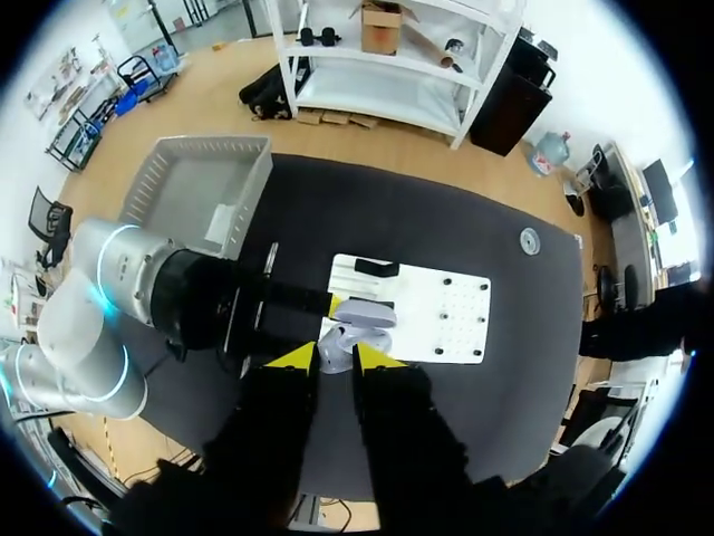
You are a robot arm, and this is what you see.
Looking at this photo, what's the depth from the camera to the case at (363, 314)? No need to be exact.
17 cm
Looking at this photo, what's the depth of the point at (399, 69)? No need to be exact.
131 cm
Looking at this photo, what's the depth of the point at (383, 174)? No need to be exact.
45 cm
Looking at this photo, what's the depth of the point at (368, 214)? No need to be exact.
42 cm
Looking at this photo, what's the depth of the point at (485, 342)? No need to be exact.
36 cm
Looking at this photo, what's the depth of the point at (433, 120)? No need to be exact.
125 cm
